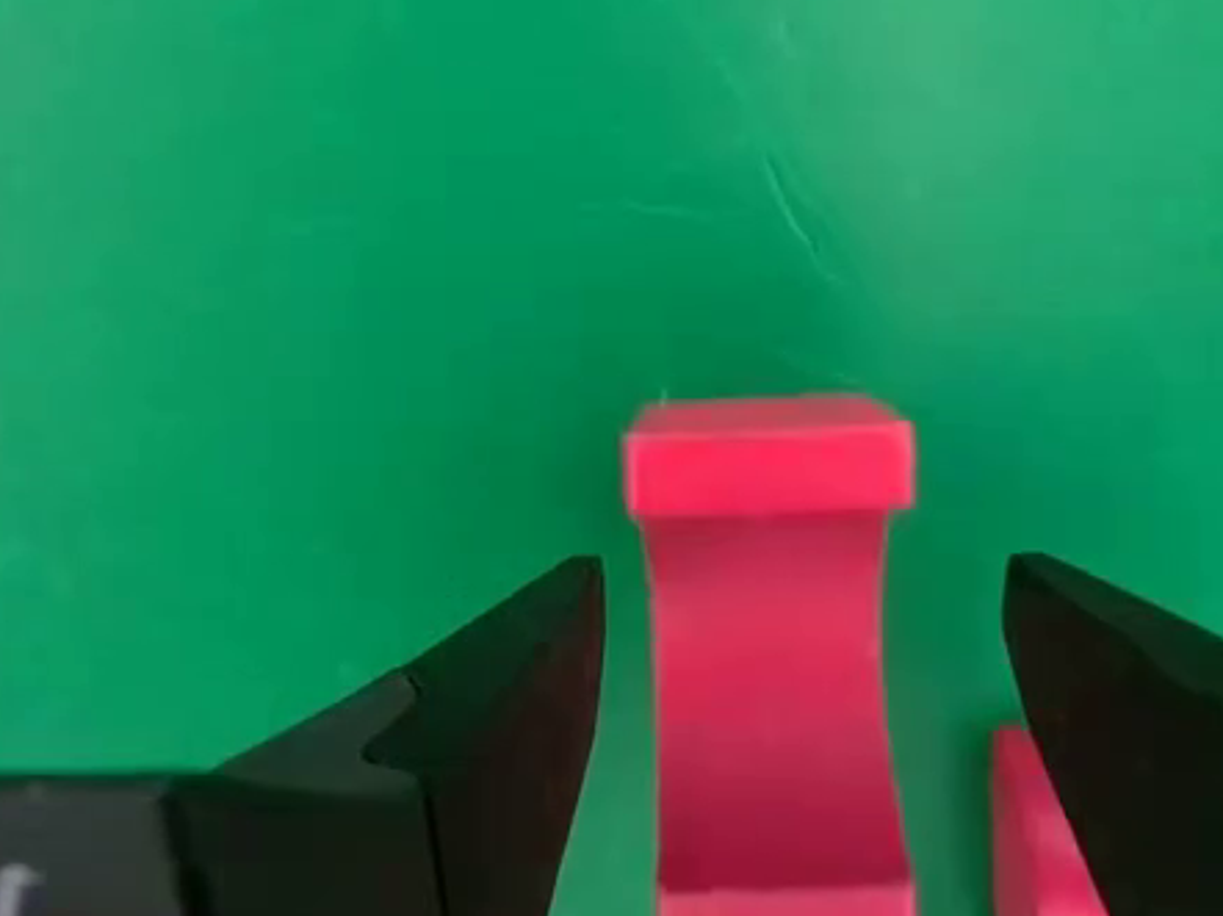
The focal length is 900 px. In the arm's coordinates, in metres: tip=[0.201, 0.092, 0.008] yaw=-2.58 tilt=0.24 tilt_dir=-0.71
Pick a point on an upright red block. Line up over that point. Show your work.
Upright red block: pixel (767, 532)
Where the gripper would land: (802, 588)
Gap right in the picture ≈ -0.004 m
Gap up in the picture ≈ 0.013 m
Picture right, in the arm's axes = (cos(yaw), sin(yaw)) = (cos(-2.58), sin(-2.58)) = (-0.846, -0.533)
Picture up, in the arm's axes = (-sin(yaw), cos(yaw)) = (0.533, -0.846)
Move = gap right × picture right + gap up × picture up = -0.004 × (-0.846, -0.533) + 0.013 × (0.533, -0.846) = (0.010, -0.009) m
New position = tip + move = (0.201, 0.092) + (0.010, -0.009) = (0.211, 0.083) m
Length of the move = √(0.010² + (-0.009)²) = 0.013 m
Lined up before the move (within 0.02 m)? 0.013 < 0.02, so yes
